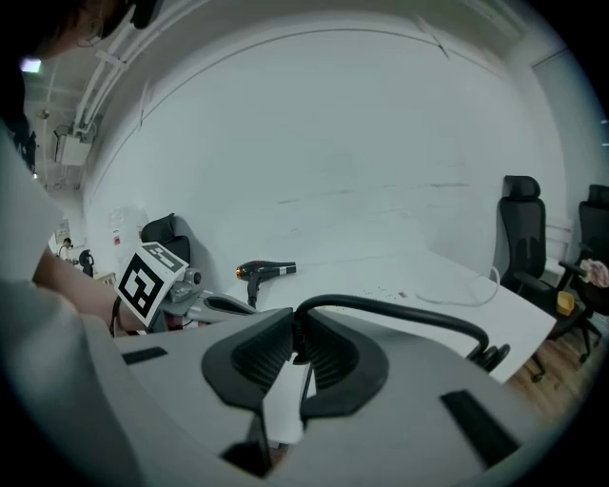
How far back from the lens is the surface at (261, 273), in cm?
53.4 cm
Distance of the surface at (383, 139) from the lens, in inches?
20.0 in
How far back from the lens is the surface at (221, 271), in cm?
75.2 cm
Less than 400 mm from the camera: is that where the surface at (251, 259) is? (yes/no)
no
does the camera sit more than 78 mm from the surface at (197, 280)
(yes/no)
yes
